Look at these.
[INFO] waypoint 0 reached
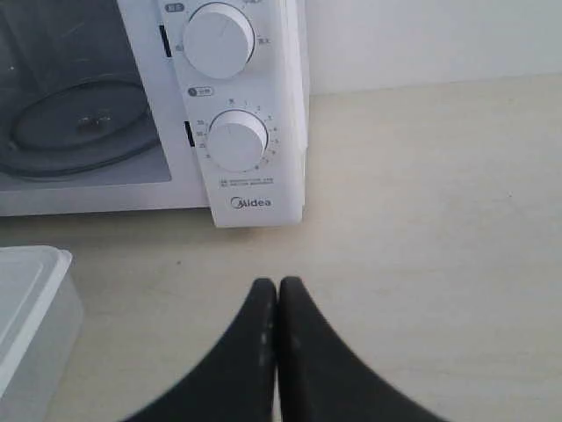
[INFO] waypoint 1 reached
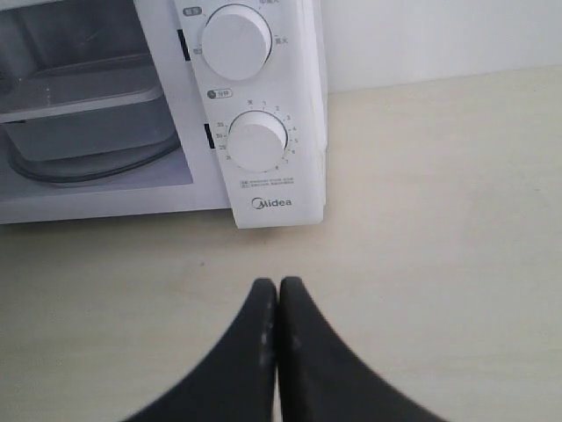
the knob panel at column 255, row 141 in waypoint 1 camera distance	326 mm.
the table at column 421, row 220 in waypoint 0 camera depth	410 mm.
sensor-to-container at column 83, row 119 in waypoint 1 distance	473 mm.
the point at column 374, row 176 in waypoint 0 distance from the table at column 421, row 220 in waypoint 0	87 mm.
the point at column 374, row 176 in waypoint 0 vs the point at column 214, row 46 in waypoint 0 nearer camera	The point at column 214, row 46 in waypoint 0.
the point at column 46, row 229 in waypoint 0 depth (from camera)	467 mm.
